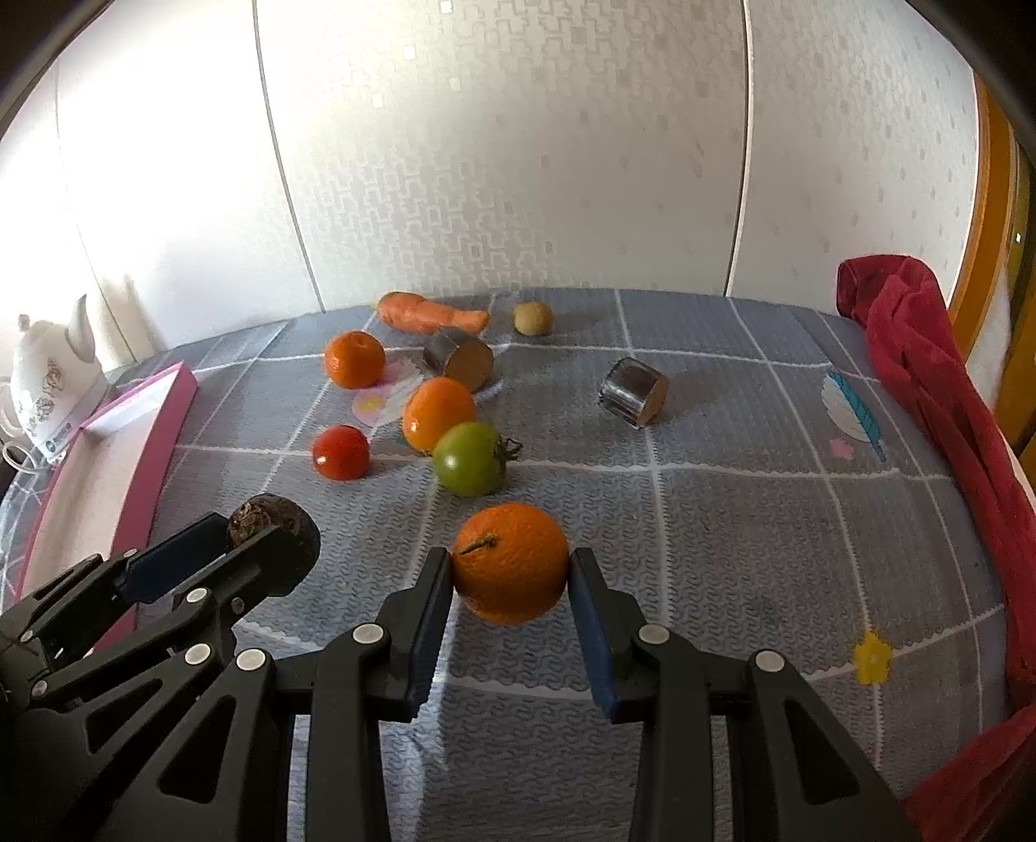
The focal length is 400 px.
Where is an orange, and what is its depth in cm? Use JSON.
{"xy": [509, 554], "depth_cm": 11.4}
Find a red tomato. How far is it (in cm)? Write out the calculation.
Location: (340, 448)
Edges: (340, 425), (340, 480)
Size in pixels = 480 − 425 = 55 px
Actual size ≈ 2.8 cm
Distance from the camera = focal length × actual size ÷ size in pixels = 400 × 2.8 ÷ 55 = 20.4 cm
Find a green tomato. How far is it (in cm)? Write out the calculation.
Location: (472, 454)
Edges: (455, 492), (489, 425)
Size in pixels = √((489 − 455)² + (492 − 425)²) = 75 px
Actual size ≈ 3.3 cm
Distance from the camera = focal length × actual size ÷ size in pixels = 400 × 3.3 ÷ 75 = 17.6 cm
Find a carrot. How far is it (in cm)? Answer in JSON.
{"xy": [405, 311], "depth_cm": 28.2}
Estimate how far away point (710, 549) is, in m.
0.155
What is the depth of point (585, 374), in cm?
24.5
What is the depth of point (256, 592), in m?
0.100
